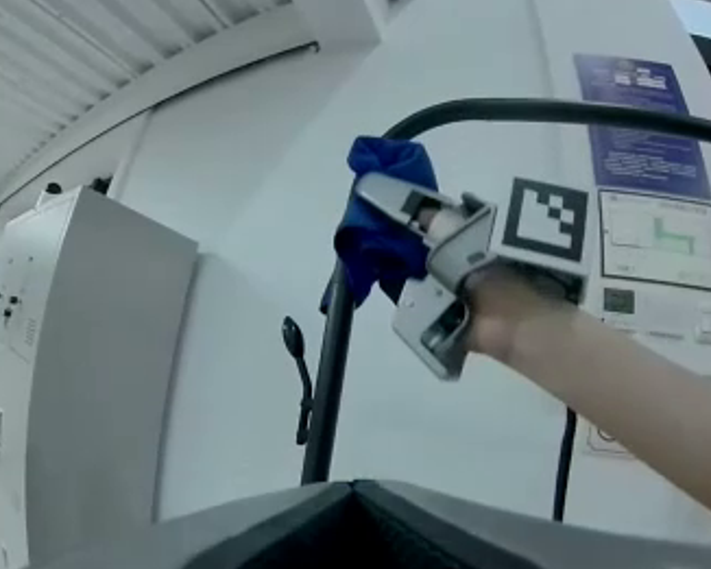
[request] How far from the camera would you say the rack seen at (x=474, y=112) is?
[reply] 31.1 centimetres
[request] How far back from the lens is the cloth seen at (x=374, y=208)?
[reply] 26.9 centimetres
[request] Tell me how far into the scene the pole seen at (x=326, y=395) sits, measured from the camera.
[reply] 26.3 centimetres
